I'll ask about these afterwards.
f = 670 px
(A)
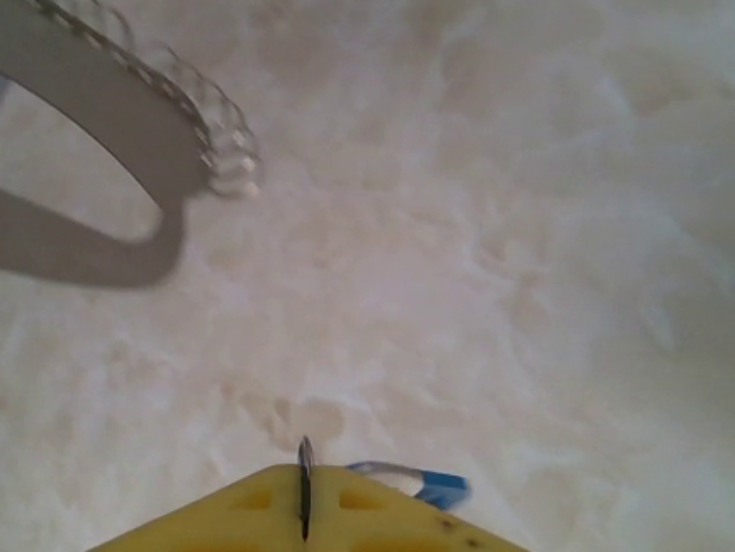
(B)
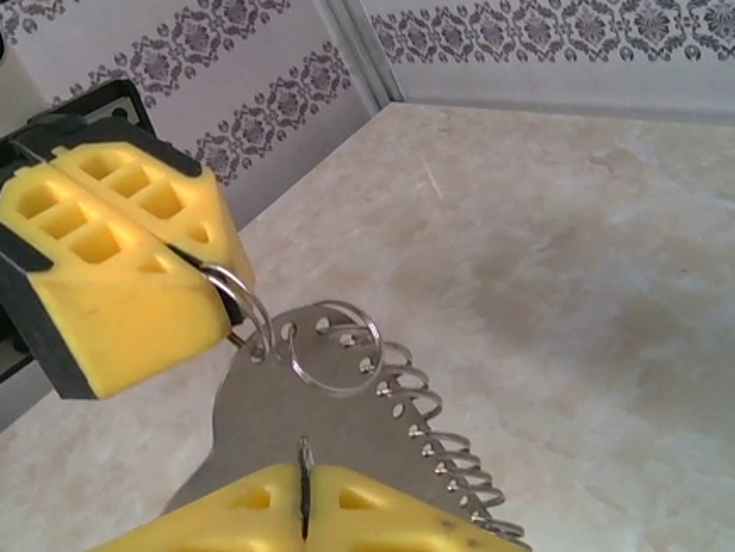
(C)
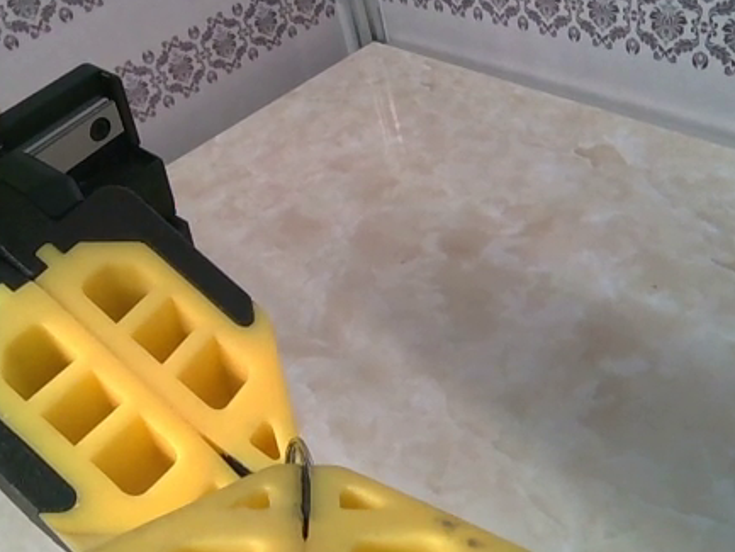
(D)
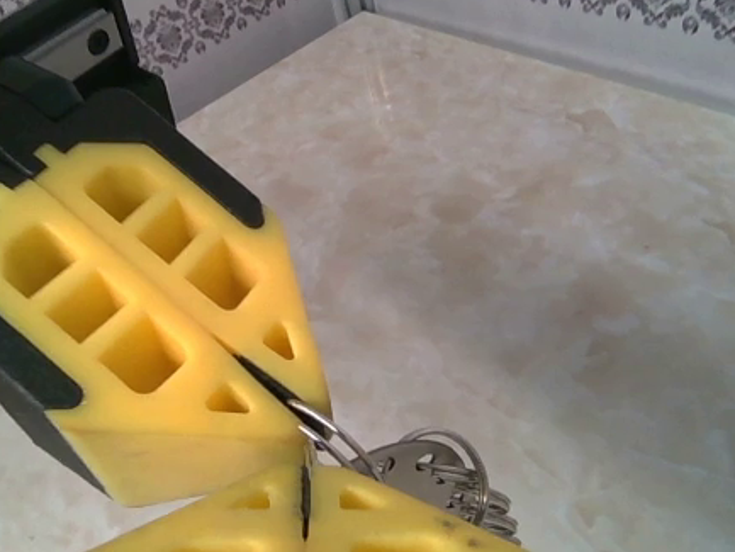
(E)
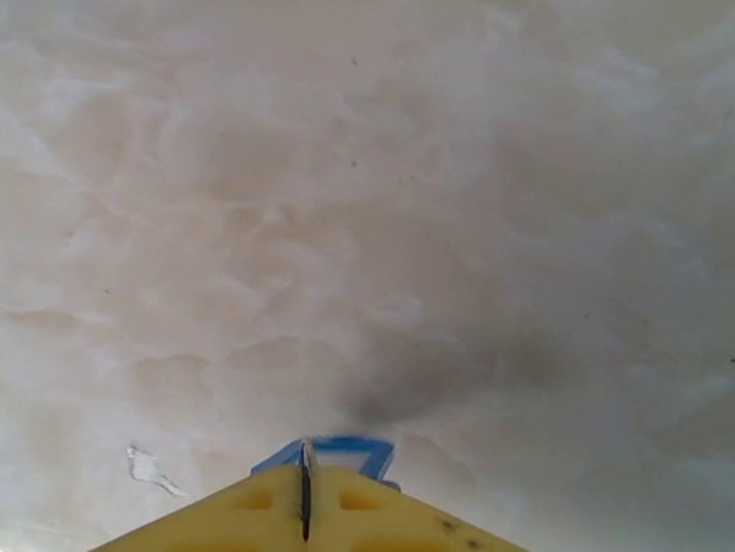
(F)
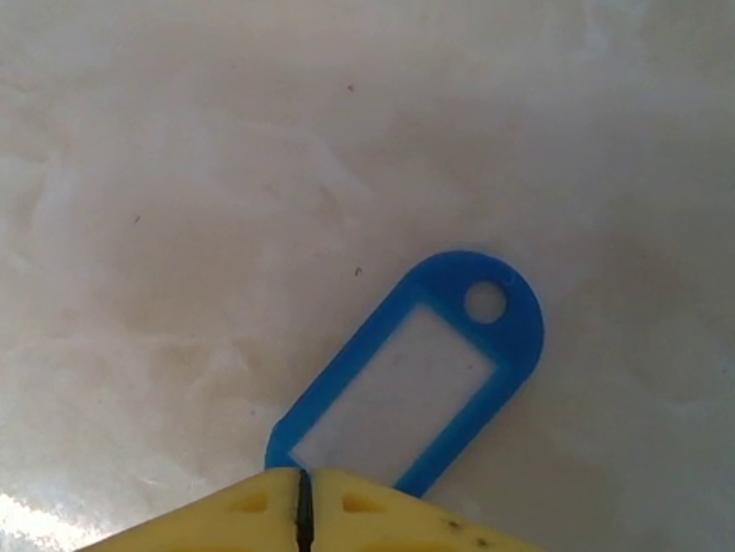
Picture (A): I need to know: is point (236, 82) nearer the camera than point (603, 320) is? No
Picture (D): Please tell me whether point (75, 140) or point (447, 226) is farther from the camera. Point (447, 226)
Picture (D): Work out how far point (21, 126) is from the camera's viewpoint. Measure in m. 0.114 m
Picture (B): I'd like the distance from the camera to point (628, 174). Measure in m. 0.556 m
